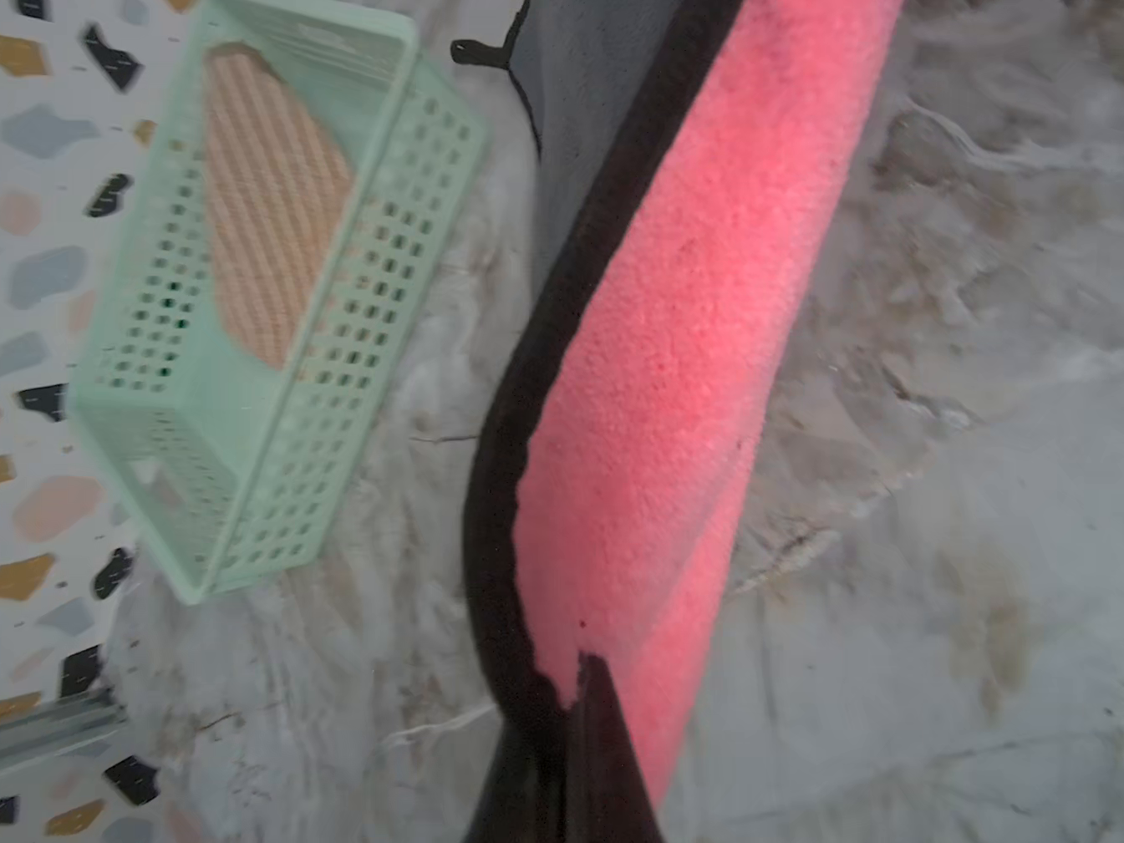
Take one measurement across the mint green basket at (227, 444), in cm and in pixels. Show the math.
Actual size ≈ 33.8 cm
Edges: (169, 579), (363, 7)
Size in pixels = sqrt((363 - 169)^2 + (579 - 7)^2) = 604 px
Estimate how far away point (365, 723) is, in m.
0.36
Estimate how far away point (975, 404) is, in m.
0.23
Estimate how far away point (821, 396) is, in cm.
25.6
